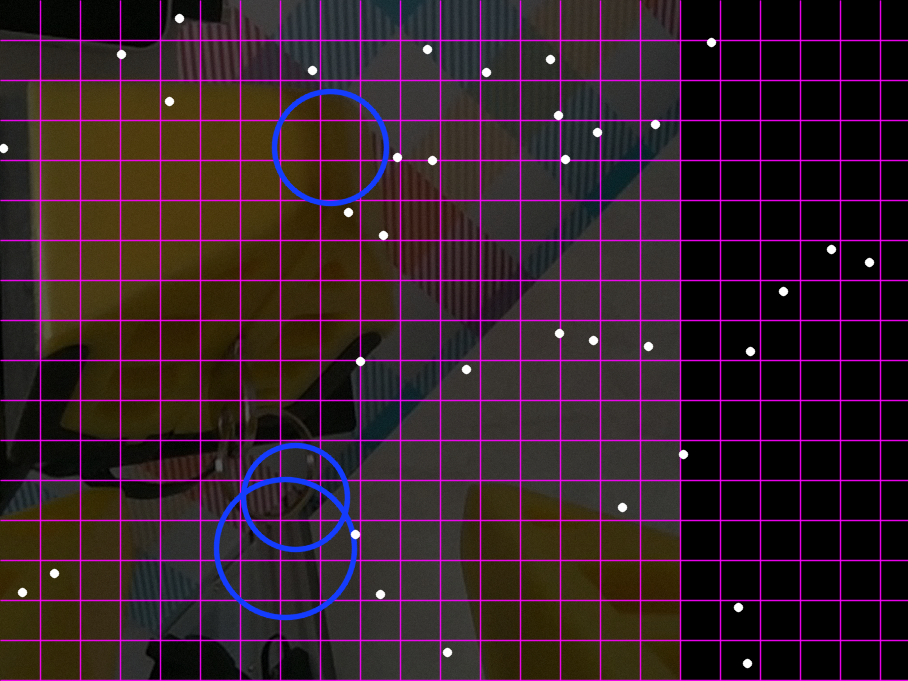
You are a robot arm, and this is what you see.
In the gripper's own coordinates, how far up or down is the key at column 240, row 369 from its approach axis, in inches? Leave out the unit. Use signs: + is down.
-0.7

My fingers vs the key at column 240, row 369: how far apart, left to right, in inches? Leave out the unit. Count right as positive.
-0.3

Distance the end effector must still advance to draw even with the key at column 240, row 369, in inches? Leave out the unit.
0.3

